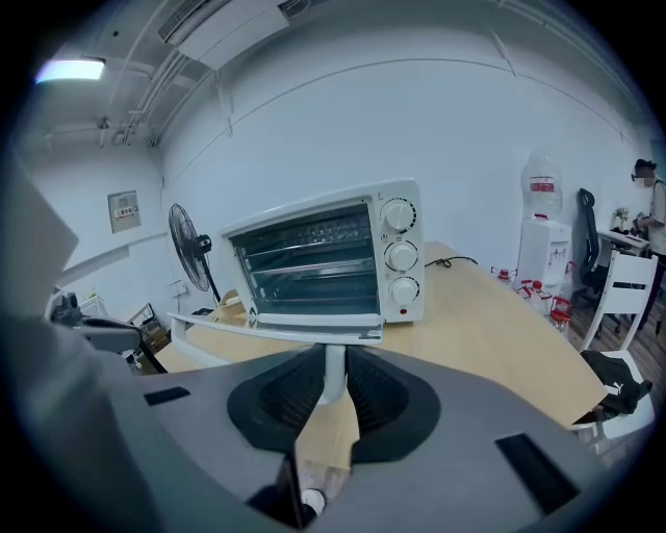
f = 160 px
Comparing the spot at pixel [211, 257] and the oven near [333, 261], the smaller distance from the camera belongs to the oven near [333, 261].
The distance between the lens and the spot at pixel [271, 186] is 116.0 centimetres.
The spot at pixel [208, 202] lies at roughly 138.5 centimetres from the camera.
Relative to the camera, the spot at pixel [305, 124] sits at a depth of 92.7 centimetres.
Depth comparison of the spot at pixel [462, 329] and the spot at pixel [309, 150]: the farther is the spot at pixel [309, 150].
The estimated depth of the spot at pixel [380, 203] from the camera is 21.5 centimetres.
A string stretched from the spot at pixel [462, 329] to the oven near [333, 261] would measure 29.2 centimetres.
